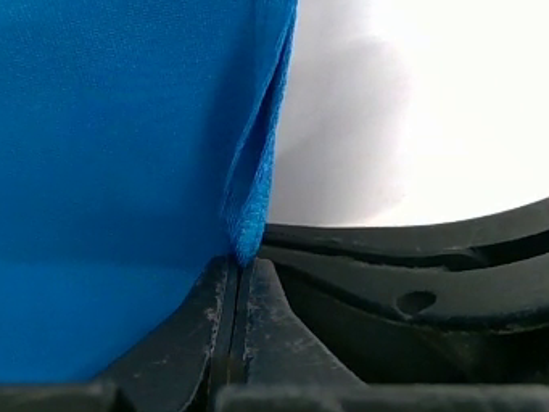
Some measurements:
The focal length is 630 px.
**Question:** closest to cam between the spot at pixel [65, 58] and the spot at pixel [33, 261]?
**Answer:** spot at pixel [65, 58]

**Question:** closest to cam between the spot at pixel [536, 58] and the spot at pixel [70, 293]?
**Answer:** spot at pixel [70, 293]

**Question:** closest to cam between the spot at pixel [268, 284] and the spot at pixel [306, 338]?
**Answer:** spot at pixel [306, 338]

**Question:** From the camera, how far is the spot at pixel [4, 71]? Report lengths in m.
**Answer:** 0.125

